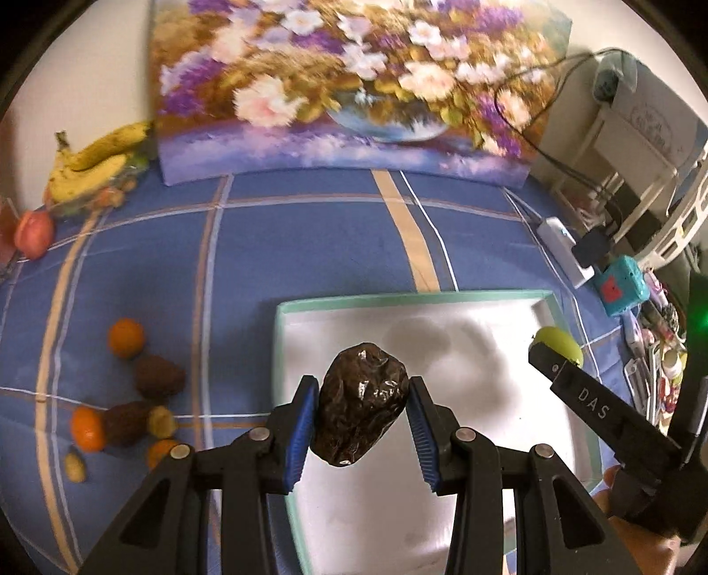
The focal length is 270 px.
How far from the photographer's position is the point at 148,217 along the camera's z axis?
0.247 metres

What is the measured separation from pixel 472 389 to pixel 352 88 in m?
0.358

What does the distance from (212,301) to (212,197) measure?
149 mm

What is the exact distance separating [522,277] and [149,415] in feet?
1.353

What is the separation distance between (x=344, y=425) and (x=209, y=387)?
0.145 m

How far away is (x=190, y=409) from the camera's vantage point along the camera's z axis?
0.175 meters

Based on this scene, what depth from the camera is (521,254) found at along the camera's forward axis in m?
0.320

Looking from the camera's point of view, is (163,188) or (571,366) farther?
(163,188)

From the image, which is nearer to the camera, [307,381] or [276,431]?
[276,431]

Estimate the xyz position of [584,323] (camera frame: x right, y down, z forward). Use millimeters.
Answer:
(326, 18, 290)

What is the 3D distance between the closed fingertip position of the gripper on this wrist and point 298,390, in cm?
3.9

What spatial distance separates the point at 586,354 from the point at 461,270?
0.729ft

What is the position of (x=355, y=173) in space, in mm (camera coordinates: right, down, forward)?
(-3, -186, 333)

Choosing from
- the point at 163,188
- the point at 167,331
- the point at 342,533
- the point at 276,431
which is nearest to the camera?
the point at 276,431

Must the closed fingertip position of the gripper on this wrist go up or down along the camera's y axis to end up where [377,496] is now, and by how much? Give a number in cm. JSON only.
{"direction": "down", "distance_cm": 10.4}

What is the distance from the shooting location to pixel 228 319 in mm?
214

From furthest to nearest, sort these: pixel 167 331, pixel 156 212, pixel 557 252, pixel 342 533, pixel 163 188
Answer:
pixel 557 252
pixel 163 188
pixel 156 212
pixel 167 331
pixel 342 533

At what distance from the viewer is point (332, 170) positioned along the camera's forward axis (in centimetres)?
33.0

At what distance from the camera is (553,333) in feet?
0.570

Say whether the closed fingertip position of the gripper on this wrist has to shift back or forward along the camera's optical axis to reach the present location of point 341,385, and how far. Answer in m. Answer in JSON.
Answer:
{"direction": "back", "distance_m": 0.030}

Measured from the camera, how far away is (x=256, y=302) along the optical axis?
0.225 metres

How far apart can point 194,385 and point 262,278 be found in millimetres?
112

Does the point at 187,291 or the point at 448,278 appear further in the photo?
the point at 448,278

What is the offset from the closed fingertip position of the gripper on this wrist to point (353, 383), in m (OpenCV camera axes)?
(-0.002, -0.008, -0.032)

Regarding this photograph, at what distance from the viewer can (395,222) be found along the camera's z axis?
0.293 m

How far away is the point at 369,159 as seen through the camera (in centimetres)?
33.2

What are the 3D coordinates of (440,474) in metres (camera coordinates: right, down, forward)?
(0.022, 0.044, 0.061)
